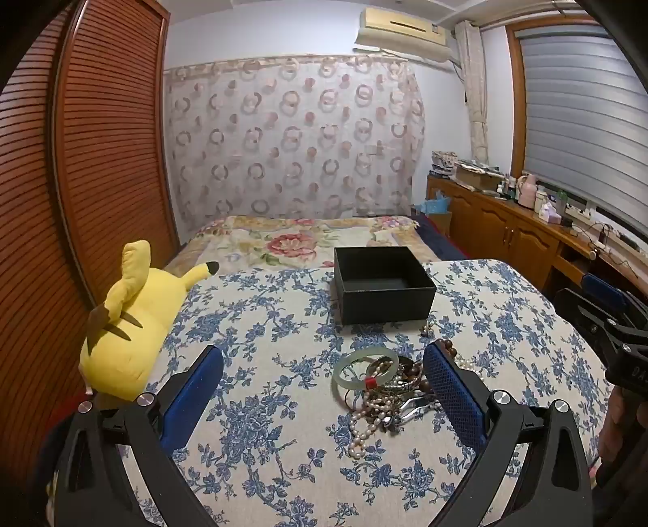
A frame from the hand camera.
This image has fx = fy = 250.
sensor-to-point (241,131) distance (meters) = 1.76
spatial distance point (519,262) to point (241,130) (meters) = 2.29
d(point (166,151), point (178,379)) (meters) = 2.40
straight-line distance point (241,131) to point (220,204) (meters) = 0.68
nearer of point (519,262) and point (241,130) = point (519,262)
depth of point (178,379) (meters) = 0.08
